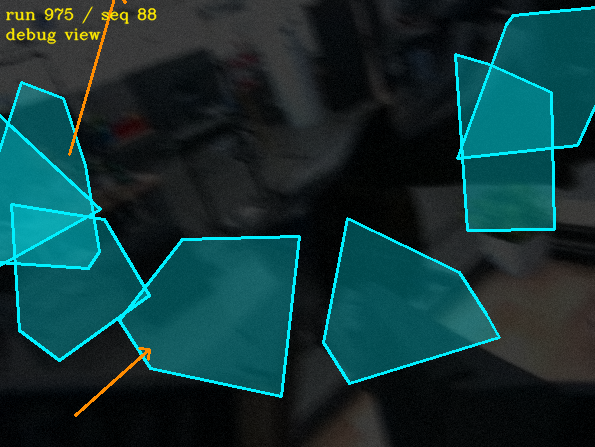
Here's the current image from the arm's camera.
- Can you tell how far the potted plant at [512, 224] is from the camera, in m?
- Close to 0.55 m.
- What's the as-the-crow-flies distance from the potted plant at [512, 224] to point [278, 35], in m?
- ~5.20 m
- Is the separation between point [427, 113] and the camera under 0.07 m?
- no
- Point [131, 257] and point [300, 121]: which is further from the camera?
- Point [300, 121] is farther.
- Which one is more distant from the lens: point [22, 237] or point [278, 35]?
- Point [278, 35], it's more distant.
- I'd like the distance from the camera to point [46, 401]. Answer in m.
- 0.04 m from the camera.
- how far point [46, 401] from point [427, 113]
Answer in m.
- Close to 0.16 m.
